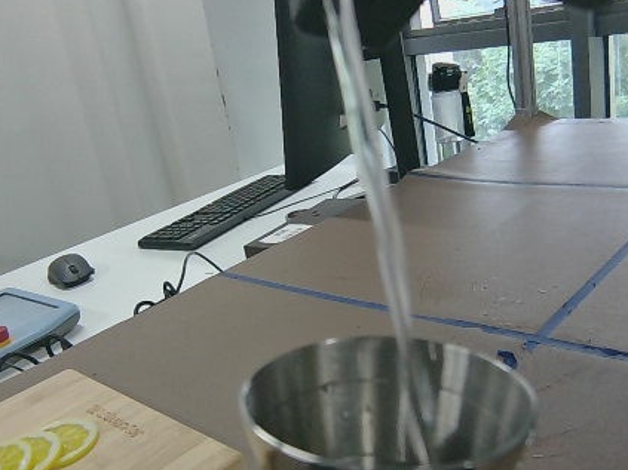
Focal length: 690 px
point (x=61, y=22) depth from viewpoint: 2673 mm.
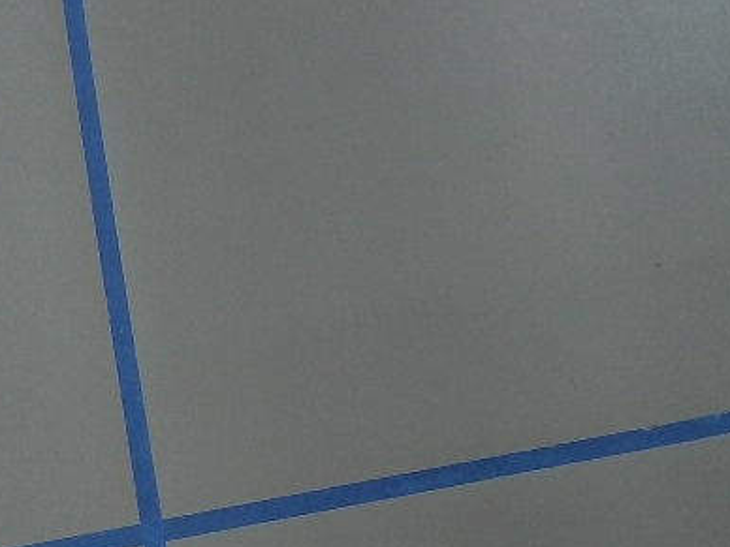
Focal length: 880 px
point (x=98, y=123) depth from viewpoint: 438 mm.
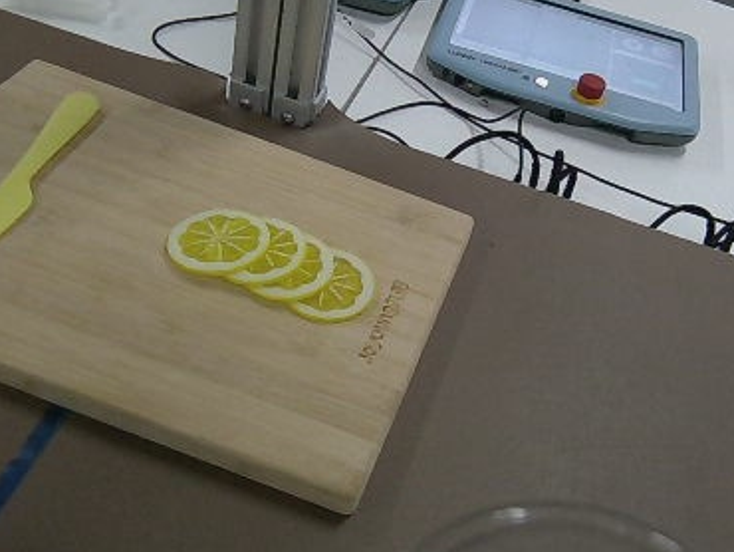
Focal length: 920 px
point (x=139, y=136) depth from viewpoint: 623 mm.
